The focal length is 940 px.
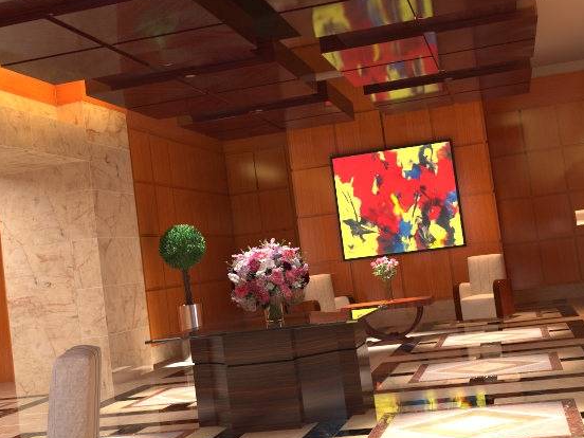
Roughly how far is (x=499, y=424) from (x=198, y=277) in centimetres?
1018

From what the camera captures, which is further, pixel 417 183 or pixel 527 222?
pixel 527 222

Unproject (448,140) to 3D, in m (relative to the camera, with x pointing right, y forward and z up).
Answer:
(2.50, 15.05, 1.26)

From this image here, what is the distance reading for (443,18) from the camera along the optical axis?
9.15 meters

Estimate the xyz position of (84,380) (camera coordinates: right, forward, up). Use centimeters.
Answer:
(-70, 314, -54)

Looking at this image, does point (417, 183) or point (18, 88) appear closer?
point (18, 88)

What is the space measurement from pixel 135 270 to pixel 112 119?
2.03m

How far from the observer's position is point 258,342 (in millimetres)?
6863

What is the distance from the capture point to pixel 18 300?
11610 mm

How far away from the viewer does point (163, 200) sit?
14671 millimetres

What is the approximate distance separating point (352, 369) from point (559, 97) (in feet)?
36.7

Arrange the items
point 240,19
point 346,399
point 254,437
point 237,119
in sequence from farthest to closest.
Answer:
point 237,119, point 240,19, point 346,399, point 254,437

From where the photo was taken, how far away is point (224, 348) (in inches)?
272

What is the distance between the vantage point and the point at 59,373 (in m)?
3.14

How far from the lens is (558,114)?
55.3 ft

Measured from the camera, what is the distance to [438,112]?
15159 mm

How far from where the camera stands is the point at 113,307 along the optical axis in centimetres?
1161

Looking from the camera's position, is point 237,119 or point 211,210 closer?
point 237,119

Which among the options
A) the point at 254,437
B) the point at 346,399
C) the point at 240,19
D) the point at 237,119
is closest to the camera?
the point at 254,437

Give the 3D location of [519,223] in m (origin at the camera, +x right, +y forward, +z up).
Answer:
(4.09, 16.97, -0.08)

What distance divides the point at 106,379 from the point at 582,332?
563 centimetres

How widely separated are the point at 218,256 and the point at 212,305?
42.5 inches

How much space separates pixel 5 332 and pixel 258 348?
7720 millimetres
